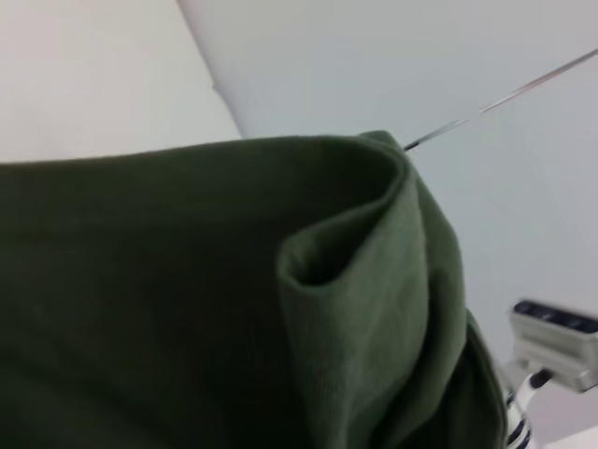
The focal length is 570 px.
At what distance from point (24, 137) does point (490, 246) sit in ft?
1.699

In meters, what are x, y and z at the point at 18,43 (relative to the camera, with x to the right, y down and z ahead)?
(-0.157, -0.106, 0.329)

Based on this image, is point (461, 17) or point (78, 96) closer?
point (78, 96)

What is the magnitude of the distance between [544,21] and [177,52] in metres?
0.410

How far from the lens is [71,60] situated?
0.384 m

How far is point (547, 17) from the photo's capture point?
25.08 inches

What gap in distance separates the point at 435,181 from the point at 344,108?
14.2 cm

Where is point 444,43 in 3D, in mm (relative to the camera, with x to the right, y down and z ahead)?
(176, -214, 667)

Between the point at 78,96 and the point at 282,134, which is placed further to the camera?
the point at 282,134

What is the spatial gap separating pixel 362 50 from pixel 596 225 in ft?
1.090

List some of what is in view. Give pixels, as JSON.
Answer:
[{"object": "striped cable", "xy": [517, 424]}]

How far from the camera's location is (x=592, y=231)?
24.78 inches

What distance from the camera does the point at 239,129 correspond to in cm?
73.3

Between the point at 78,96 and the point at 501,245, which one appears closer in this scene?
the point at 78,96

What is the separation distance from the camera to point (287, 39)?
2.347 feet

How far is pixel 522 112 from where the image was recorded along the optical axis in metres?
0.645

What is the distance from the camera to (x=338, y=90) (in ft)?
2.292

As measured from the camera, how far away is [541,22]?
639 millimetres
